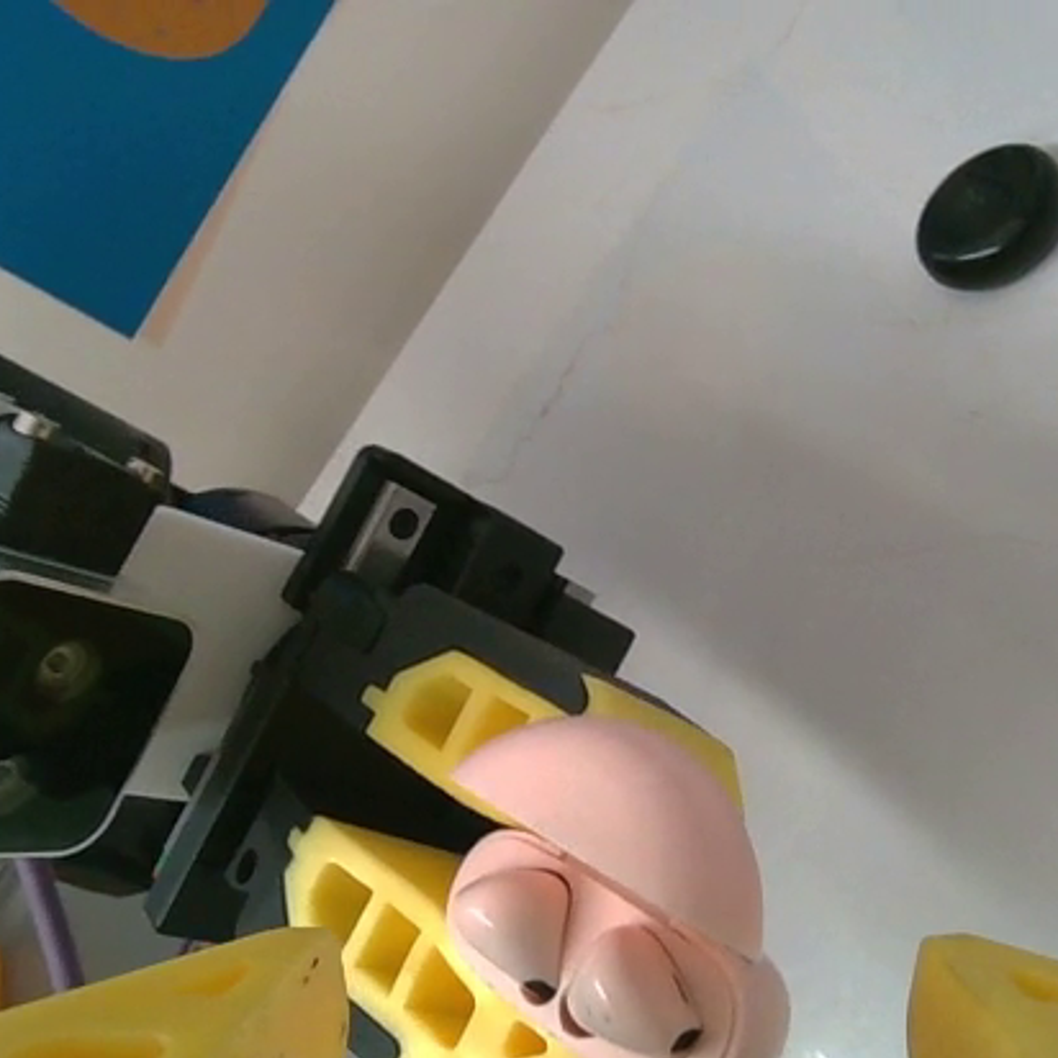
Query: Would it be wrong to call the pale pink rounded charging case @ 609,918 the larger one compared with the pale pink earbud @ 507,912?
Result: No.
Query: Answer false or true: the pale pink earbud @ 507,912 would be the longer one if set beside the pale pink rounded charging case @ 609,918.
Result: False.
